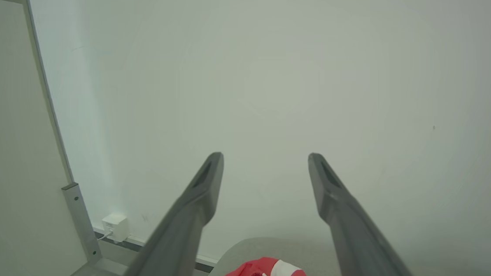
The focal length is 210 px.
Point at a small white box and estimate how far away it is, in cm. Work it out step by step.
Position in the image: (114, 221)
Edge pixels: (113, 213), (119, 242)
Apparent size = sqrt((119 - 113)**2 + (242 - 213)**2) = 30 px
Real size ~ 11.4 cm
Distance = focal length * real size / apparent size = 210 * 11.4 / 30 = 79.8 cm
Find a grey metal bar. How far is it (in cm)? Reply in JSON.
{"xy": [71, 191], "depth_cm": 66.8}
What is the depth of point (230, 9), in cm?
51.5
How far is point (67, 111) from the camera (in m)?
0.752
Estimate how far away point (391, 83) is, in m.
0.439
